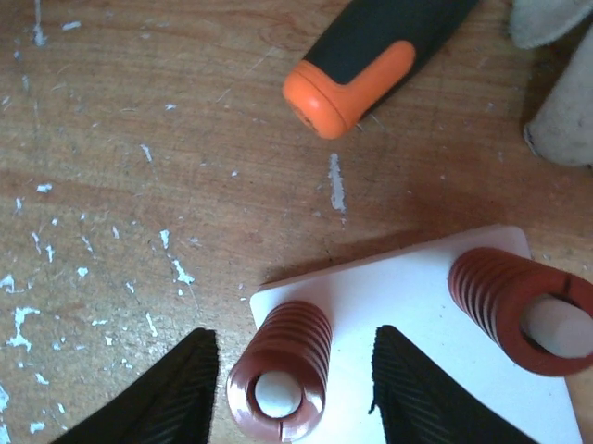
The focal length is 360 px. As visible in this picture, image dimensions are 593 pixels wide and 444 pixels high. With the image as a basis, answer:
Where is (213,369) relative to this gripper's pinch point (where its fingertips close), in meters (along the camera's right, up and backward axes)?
(-0.021, -0.005, 0.004)

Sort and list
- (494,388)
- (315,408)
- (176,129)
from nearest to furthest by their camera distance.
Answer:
(315,408) → (494,388) → (176,129)

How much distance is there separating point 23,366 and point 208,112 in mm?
176

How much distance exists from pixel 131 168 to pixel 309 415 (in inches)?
5.70

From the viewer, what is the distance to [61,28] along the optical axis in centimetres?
18.4

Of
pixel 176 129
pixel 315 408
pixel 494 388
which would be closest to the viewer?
pixel 315 408

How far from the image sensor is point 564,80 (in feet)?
0.447

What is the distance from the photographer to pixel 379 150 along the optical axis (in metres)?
0.166

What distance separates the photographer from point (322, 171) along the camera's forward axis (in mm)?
170

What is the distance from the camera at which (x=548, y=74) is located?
15.4 centimetres

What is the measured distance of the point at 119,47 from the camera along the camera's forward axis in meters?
0.180

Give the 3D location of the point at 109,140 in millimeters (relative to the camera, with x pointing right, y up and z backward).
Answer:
(-95, 41, -184)

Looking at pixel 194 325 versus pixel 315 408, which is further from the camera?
pixel 194 325

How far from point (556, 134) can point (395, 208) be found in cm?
7.0

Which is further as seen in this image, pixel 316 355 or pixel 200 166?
pixel 200 166

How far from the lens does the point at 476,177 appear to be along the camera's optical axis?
161 millimetres

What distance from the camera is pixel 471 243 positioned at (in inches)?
5.89

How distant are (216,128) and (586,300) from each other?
15.6 cm

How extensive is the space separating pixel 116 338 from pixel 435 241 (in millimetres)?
169

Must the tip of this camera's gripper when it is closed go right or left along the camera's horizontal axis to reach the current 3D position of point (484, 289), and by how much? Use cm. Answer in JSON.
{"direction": "right", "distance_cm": 6.0}

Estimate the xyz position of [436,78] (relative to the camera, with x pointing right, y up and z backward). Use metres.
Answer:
(0.064, 0.064, -0.160)

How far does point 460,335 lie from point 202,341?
11.7 cm

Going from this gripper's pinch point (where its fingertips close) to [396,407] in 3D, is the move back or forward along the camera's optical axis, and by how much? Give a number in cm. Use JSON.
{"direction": "back", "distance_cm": 1.7}

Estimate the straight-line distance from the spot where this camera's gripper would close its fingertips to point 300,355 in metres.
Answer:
0.016

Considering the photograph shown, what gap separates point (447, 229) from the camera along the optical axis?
16.4 cm

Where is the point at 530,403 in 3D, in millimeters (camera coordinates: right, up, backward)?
(99, -77, -149)
